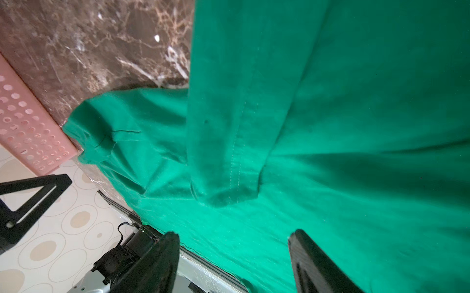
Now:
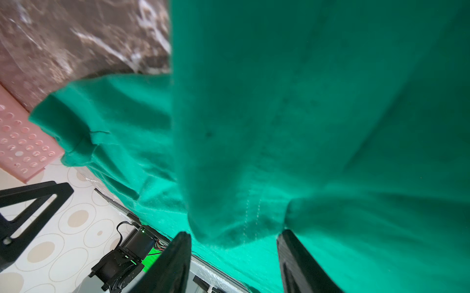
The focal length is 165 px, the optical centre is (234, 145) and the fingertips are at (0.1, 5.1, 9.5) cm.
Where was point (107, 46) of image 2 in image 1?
[140, 69]
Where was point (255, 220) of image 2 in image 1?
[236, 187]
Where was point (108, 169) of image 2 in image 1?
[121, 164]
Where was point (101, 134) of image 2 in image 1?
[122, 133]
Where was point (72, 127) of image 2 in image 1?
[98, 126]
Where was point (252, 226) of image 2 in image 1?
[234, 192]
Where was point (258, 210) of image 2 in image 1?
[238, 180]
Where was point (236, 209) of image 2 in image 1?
[223, 177]
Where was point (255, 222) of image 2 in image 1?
[237, 189]
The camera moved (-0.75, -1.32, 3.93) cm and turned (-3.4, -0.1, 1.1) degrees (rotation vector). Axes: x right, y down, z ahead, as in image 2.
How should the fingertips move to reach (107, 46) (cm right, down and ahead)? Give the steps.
Same point in image 1: (140, 69)
Lens distortion: small
Corrected for the turn = (140, 69) rotated by (3.4, 0.1, -1.1) degrees = (136, 59)
Disparity in x = 136 − 107 = 29 px
Pixels from centre = 136 − 234 = -98 px
Depth = (focal length × move right − pixels from centre × move ahead) / disparity = (165 × (-0.75) − (-98) × 3.93) / 29 = (-123.75 − (-385.14)) / 29 = 261.39 / 29 = 9.0 cm
Right of the camera ≈ -7.0 cm
Down from the camera ≈ -5.1 cm
Offset = (right, down, depth) − fingertips = (-7.0, -5.1, 9.0) − (0.1, 5.1, 9.5) = (-7.1, -10.2, -0.5) cm
Would closing now pinch that exact spot? no
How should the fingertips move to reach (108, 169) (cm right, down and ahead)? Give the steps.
Same point in image 1: (121, 164)
Lens distortion: small, but non-square pixels can throw off triangulation
Depth by eye ≈ 22.0 cm
Right of the camera ≈ -16.9 cm
Down from the camera ≈ 3.0 cm
Offset = (right, down, depth) − fingertips = (-16.9, 3.0, 22.0) − (0.1, 5.1, 9.5) = (-17.0, -2.1, 12.5) cm
Would closing now pinch that exact spot? no
